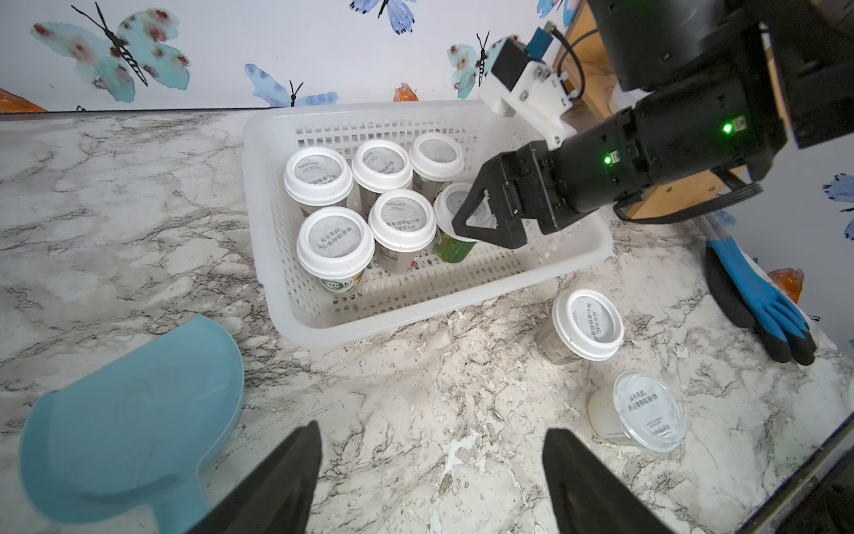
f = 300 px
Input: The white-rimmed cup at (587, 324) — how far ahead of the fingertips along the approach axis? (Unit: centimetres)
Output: 19.6
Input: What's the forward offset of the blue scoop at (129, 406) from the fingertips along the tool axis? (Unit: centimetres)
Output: 11.8
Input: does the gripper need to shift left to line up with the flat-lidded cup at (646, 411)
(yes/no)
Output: no
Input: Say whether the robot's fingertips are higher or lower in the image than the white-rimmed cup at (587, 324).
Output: lower
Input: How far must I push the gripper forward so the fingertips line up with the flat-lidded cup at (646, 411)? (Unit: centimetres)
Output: 13.9
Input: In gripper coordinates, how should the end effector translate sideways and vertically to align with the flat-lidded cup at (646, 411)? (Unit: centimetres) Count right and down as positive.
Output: +20.9, +15.5
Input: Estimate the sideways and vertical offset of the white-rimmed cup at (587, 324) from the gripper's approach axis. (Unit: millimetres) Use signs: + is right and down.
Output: +165, +100
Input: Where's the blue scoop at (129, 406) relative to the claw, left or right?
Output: left
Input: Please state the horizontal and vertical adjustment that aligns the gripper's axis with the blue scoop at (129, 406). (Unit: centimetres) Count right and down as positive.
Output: -25.9, +12.4
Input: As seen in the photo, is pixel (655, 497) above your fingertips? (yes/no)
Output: no
